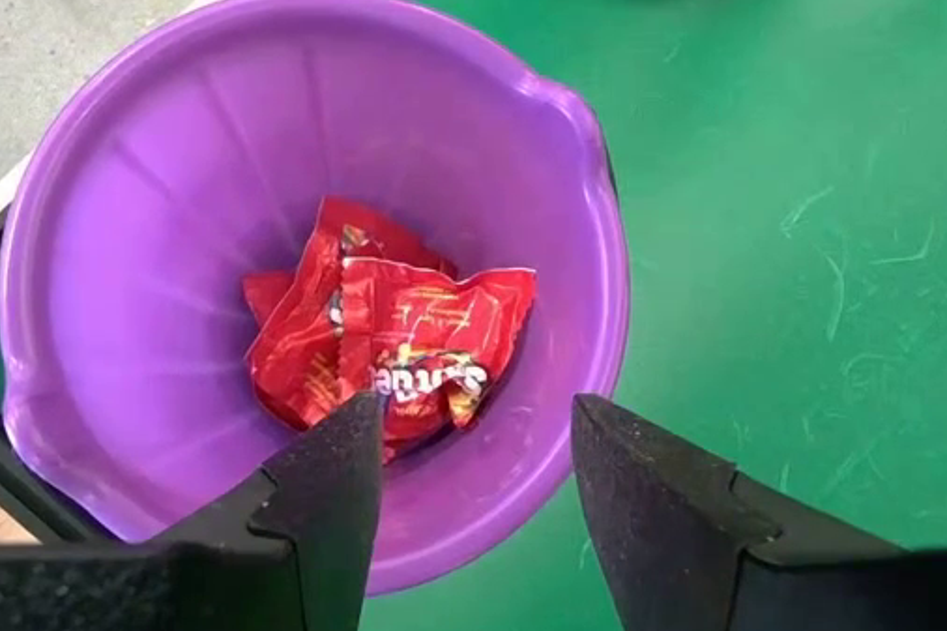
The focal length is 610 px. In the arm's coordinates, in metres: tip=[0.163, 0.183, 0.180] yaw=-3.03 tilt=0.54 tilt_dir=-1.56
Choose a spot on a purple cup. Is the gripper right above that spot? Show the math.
Purple cup: pixel (300, 94)
Going straight down, the gripper lands at: (435, 424)
Error right in the picture ≈ -0.047 m
Error up in the picture ≈ 0.108 m
Picture right, in the arm's axes = (cos(yaw), sin(yaw)) = (cos(-3.03), sin(-3.03)) = (-0.994, -0.111)
Picture up, in the arm's axes = (-sin(yaw), cos(yaw)) = (0.111, -0.994)
Move = error right * picture right + error up * picture up = -0.047 * (-0.994, -0.111) + 0.108 * (0.111, -0.994) = (0.059, -0.102) m
New position = tip + move = (0.163, 0.183) + (0.059, -0.102) = (0.222, 0.081) m
Length of the move = sqrt(0.059^2 + (-0.102)^2) = 0.118 m
Lined up (within 0.02 m)? 0.118 >= 0.02, so no
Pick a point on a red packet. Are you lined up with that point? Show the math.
Red packet: pixel (433, 326)
Going straight down, the gripper lands at: (435, 424)
Error right in the picture ≈ -0.001 m
Error up in the picture ≈ 0.034 m
Picture right, in the arm's axes = (cos(yaw), sin(yaw)) = (cos(-3.03), sin(-3.03)) = (-0.994, -0.111)
Picture up, in the arm's axes = (-sin(yaw), cos(yaw)) = (0.111, -0.994)
Move = error right * picture right + error up * picture up = -0.001 * (-0.994, -0.111) + 0.034 * (0.111, -0.994) = (0.005, -0.034) m
New position = tip + move = (0.163, 0.183) + (0.005, -0.034) = (0.168, 0.149) m
Length of the move = sqrt(0.005^2 + (-0.034)^2) = 0.034 m
Lined up (within 0.02 m)? 0.034 >= 0.02, so no
